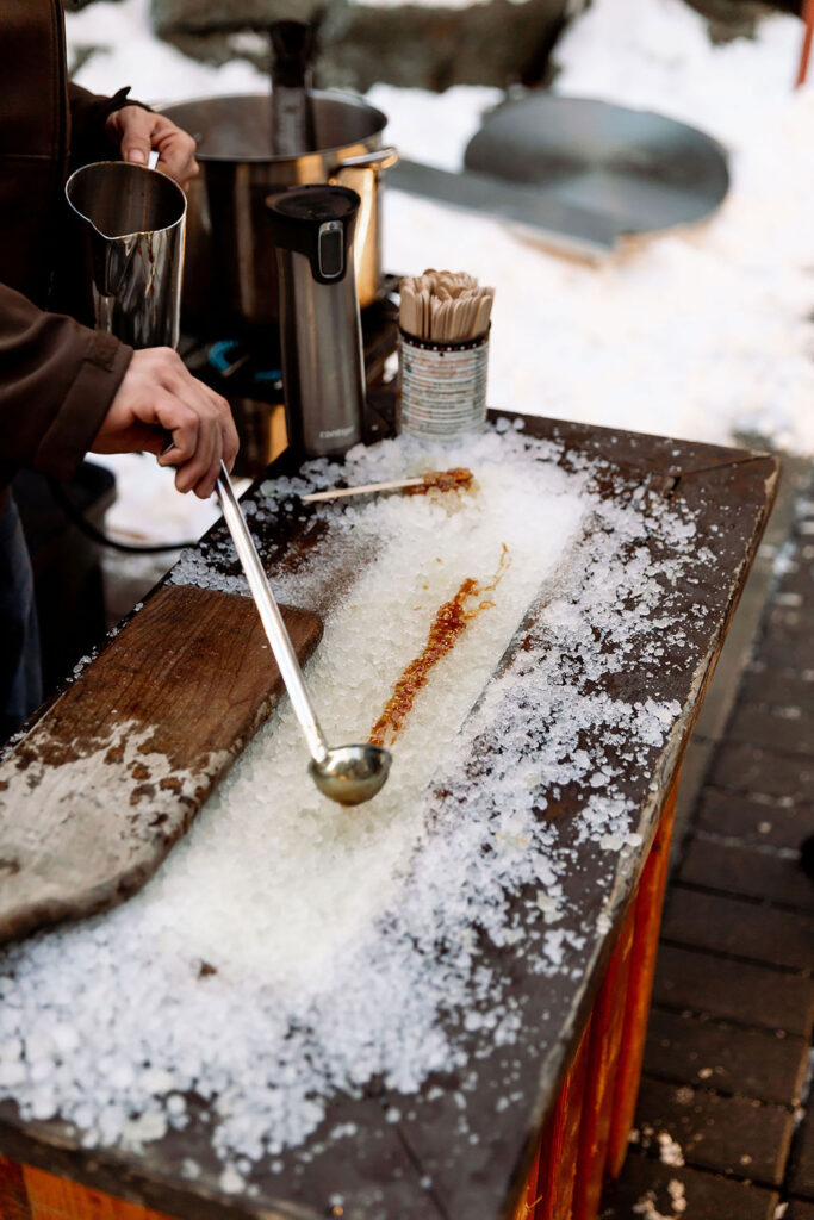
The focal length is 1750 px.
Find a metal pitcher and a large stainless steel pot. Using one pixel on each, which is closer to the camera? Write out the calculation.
Metal pitcher: at (134, 249), depth ~ 151.5 cm
Large stainless steel pot: at (259, 175), depth ~ 178.8 cm
Comparison: 151.5 < 178.8
Answer: metal pitcher
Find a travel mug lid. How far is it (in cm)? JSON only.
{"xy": [316, 226], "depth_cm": 161.4}
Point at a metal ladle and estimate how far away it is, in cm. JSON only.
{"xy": [325, 763], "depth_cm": 129.5}
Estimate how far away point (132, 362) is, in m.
1.383
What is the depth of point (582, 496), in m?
1.651
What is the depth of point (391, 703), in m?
1.404
